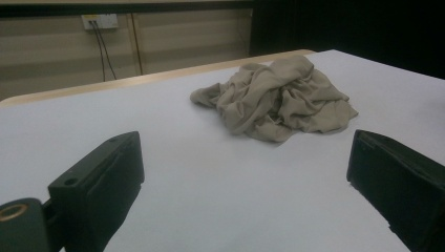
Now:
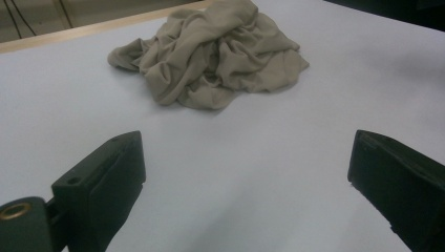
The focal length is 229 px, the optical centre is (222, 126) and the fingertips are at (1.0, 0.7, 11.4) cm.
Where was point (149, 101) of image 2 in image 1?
[223, 130]
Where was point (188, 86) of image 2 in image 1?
[255, 122]
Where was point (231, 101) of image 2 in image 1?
[289, 137]
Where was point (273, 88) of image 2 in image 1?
[326, 130]
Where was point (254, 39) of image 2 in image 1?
[310, 89]
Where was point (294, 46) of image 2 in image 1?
[344, 97]
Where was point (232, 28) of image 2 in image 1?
[293, 80]
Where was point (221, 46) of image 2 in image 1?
[284, 93]
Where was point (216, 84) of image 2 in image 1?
[278, 122]
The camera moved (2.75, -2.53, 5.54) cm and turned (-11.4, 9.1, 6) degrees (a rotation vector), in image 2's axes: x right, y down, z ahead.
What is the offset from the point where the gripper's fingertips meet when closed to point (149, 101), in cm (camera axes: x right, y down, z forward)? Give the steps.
Same point in image 1: (223, 130)
Lens distortion: small
With the camera's turn undone = (223, 130) rotated by (11.4, -9.1, -6) degrees = (184, 86)
Disparity in x = 184 − 149 = 35 px
Pixels from centre = 184 − 222 = -38 px
Depth = (focal length × move right − pixels from centre × move ahead) ÷ disparity = (229 × 2.75 − (-38) × 5.54) ÷ 35 = (629.75 − (-210.52)) ÷ 35 = 840.27 ÷ 35 = 24.0 cm
Right of the camera = (x − centre x) × depth ÷ focal length = (149 − 222) × 24.0 ÷ 229 = -7.7 cm
Down from the camera = (y − centre y) × depth ÷ focal length = (101 − 126) × 24.0 ÷ 229 = -2.6 cm
From the fingertips = (right, down, depth) − fingertips = (-7.7, -2.6, 24.0) − (1.0, 0.7, 11.4) = (-8.7, -3.3, 12.6) cm
Between the fingers? no
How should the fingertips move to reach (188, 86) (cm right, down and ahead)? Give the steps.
Same point in image 1: (255, 122)
Lens distortion: small
With the camera's turn undone = (255, 122) rotated by (11.4, -9.1, -6) degrees = (216, 74)
Disparity in x = 216 − 188 = 28 px
Pixels from centre = 216 − 222 = -6 px
Depth = (focal length × move right − pixels from centre × move ahead) ÷ disparity = (229 × 2.75 − (-6) × 5.54) ÷ 28 = (629.75 − (-33.24)) ÷ 28 = 662.99 ÷ 28 = 23.7 cm
Right of the camera = (x − centre x) × depth ÷ focal length = (188 − 222) × 23.7 ÷ 229 = -3.5 cm
Down from the camera = (y − centre y) × depth ÷ focal length = (86 − 126) × 23.7 ÷ 229 = -4.1 cm
From the fingertips = (right, down, depth) − fingertips = (-3.5, -4.1, 23.7) − (1.0, 0.7, 11.4) = (-4.5, -4.8, 12.3) cm
Between the fingers? no
